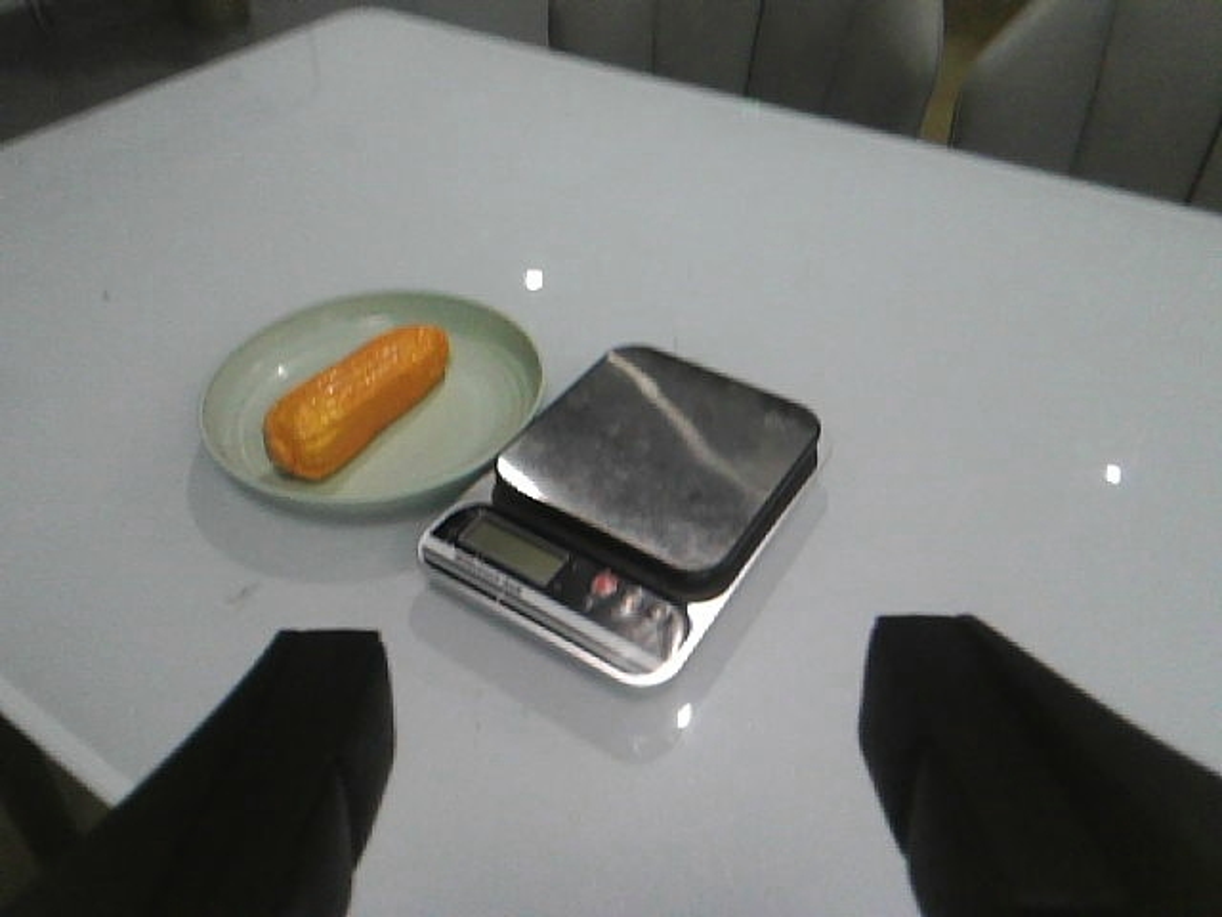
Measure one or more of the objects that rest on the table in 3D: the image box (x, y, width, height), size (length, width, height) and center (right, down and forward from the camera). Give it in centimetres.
digital kitchen scale: [418, 346, 403, 340]; [18.9, 14.1, 3.9]; [1.3, 2.4, 48.6] cm

